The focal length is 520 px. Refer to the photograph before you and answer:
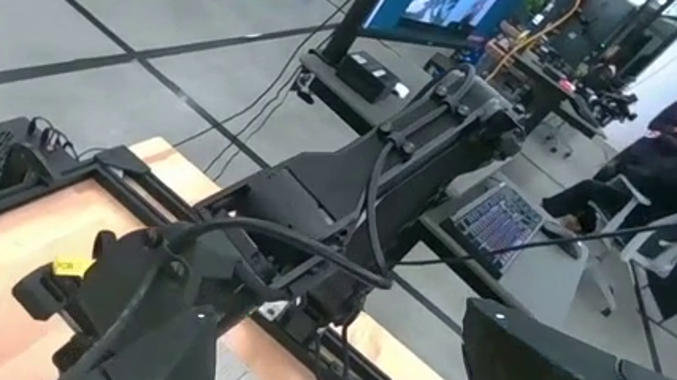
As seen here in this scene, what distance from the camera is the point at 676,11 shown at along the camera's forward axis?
4650 mm

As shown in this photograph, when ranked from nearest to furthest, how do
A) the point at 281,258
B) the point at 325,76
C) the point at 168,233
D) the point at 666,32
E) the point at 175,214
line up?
the point at 168,233
the point at 281,258
the point at 175,214
the point at 325,76
the point at 666,32

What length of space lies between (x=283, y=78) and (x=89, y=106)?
5.384 ft

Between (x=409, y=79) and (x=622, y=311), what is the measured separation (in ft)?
11.525

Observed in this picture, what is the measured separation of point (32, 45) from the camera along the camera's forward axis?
2.341m

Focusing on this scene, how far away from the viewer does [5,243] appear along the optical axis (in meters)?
0.552

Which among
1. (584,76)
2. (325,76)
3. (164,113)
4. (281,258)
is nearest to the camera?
(281,258)

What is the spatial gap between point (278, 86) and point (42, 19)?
148.3cm

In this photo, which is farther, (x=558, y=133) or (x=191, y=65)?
(x=558, y=133)

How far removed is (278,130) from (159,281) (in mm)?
2837

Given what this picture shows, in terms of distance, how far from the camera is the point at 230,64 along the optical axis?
336.3 centimetres

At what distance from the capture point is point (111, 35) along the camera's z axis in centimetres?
280.3

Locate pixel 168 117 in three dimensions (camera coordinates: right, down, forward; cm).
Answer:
(-85.6, -36.3, 253.9)

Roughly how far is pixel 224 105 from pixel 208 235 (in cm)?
277.8

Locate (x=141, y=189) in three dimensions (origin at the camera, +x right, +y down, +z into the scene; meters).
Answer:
(-0.291, -0.002, 0.735)

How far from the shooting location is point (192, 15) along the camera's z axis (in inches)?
141.91

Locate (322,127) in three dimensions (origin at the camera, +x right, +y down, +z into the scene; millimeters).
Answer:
(-116, -410, 3438)

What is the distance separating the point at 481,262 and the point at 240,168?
171.4cm

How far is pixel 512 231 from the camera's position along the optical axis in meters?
1.222

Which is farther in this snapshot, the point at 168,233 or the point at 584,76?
the point at 584,76

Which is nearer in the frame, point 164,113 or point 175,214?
point 175,214

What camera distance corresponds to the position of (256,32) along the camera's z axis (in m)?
4.039

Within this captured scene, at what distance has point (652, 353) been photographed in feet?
11.922
